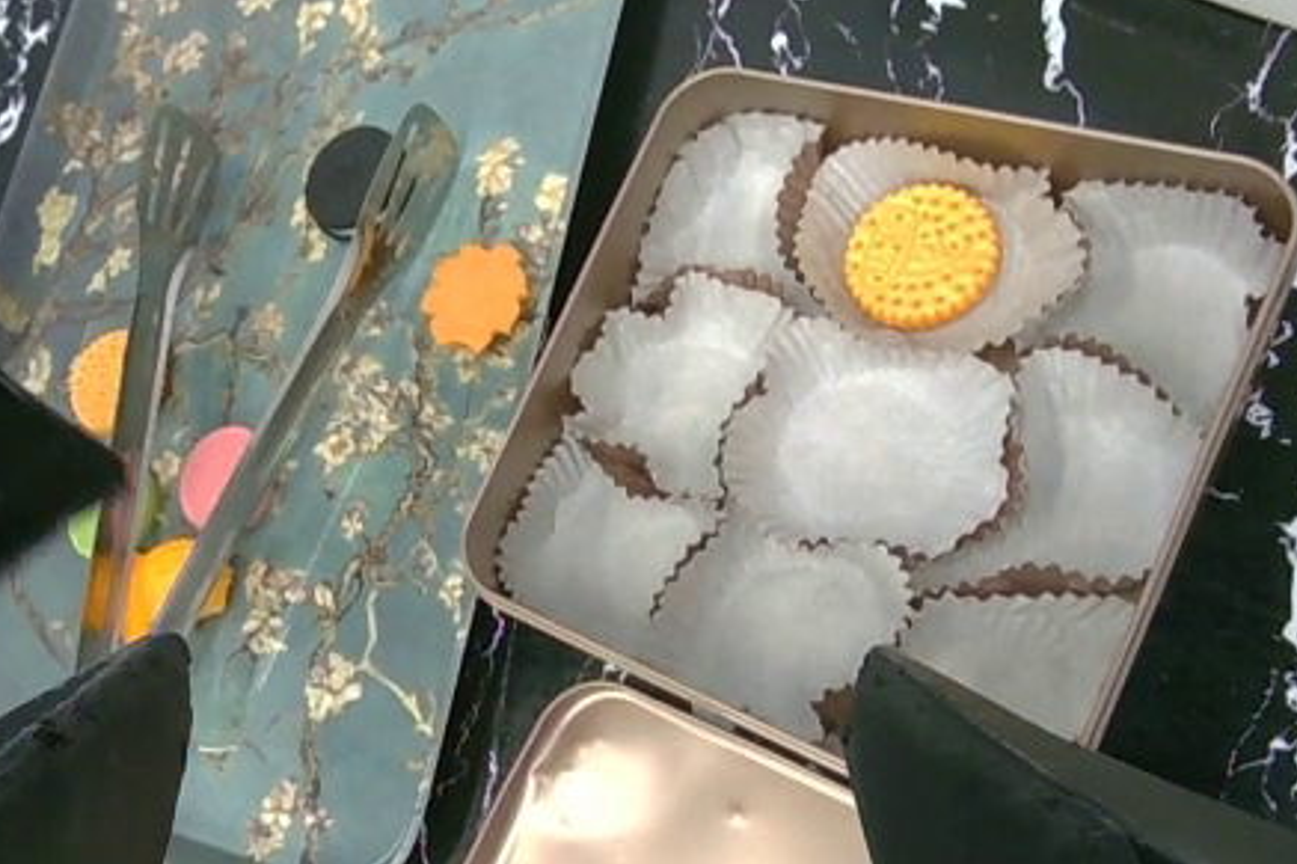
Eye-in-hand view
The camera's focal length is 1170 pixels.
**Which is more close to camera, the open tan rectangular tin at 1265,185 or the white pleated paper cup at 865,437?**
the open tan rectangular tin

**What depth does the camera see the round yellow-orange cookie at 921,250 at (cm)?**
36.3 centimeters

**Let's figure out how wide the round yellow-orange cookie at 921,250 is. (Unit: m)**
0.047 meters

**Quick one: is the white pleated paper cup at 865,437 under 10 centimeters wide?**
yes

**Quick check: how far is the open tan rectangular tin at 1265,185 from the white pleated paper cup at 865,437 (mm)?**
118 millimeters

